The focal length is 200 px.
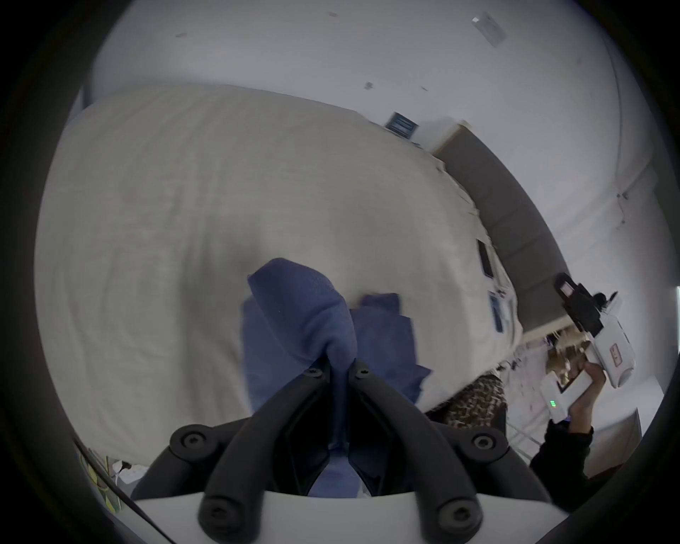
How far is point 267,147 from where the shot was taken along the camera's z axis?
15.30 inches

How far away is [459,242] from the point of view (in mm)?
603

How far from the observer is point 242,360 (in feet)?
0.690

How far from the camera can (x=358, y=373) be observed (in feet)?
0.287

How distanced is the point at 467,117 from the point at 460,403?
1491 millimetres

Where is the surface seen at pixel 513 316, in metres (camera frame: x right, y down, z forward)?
(0.660, 0.169, 0.570)

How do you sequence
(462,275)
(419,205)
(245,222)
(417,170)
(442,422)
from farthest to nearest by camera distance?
1. (417,170)
2. (419,205)
3. (462,275)
4. (442,422)
5. (245,222)

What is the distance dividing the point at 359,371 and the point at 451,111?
142.3cm

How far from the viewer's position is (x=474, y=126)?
2.978 feet

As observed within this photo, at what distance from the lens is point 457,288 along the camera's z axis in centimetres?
49.1

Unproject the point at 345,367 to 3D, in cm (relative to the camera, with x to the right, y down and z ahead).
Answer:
(0.2, 5.0, 9.8)

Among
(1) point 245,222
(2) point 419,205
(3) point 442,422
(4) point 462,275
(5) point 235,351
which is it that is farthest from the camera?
(2) point 419,205

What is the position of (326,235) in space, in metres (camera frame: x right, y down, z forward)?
(-0.026, -0.067, 0.354)

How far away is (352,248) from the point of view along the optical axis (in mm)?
371

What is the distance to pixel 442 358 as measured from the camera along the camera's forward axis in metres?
0.368

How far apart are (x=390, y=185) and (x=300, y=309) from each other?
1.765 feet

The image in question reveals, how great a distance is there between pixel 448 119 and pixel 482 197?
0.601 meters

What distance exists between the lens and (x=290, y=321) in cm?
11.8

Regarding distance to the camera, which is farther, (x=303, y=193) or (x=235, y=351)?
(x=303, y=193)

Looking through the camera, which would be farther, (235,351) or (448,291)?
(448,291)

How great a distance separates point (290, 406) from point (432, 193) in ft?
2.608

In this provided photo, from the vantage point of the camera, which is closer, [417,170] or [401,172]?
[401,172]

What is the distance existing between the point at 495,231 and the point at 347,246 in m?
0.768
